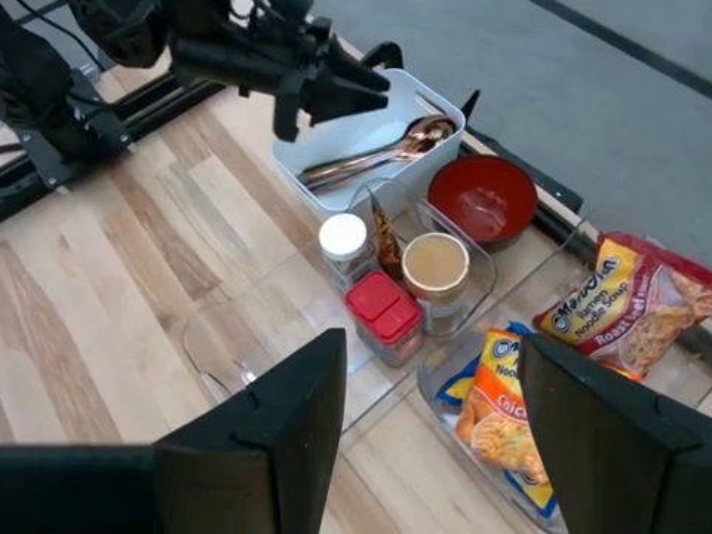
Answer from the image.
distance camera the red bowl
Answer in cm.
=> 54 cm
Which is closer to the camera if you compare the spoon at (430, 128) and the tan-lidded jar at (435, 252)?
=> The tan-lidded jar
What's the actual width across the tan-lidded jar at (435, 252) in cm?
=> 5 cm
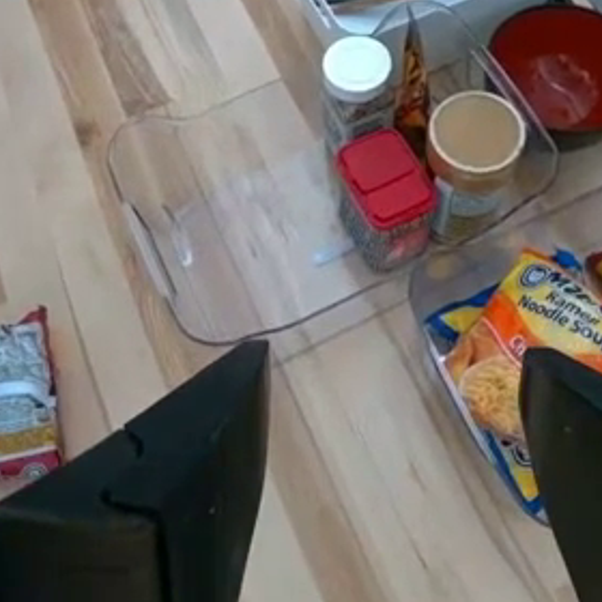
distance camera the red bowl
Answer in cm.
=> 53 cm
